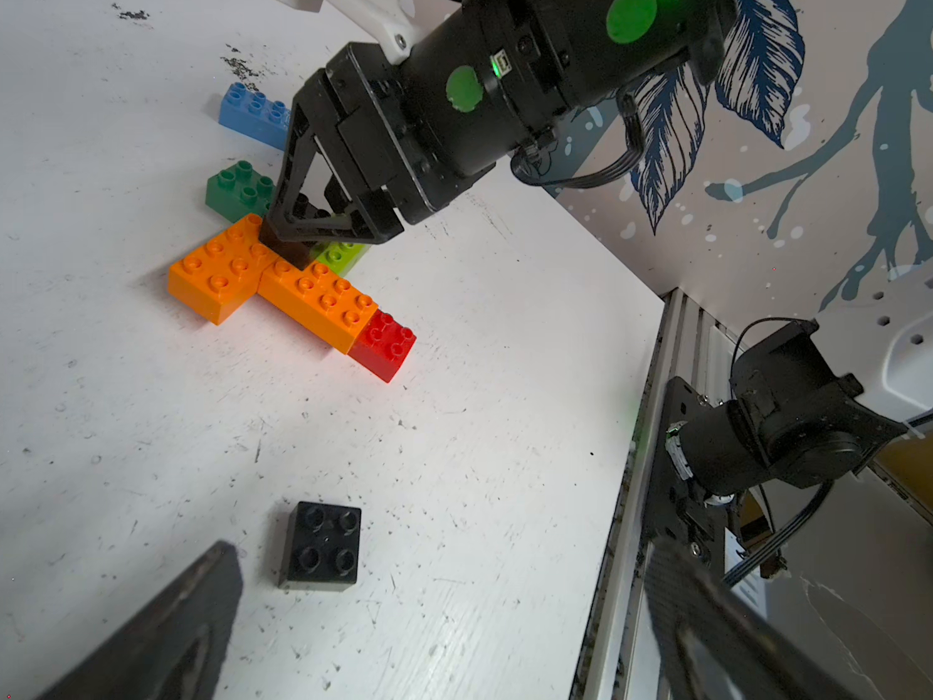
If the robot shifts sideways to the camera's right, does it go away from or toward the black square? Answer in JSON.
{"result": "away from"}

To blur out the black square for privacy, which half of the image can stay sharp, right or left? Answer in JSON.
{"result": "right"}

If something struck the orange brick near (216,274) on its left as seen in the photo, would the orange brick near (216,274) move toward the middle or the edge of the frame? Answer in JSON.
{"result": "the middle"}

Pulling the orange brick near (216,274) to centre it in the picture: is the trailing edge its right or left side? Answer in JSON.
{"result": "left"}

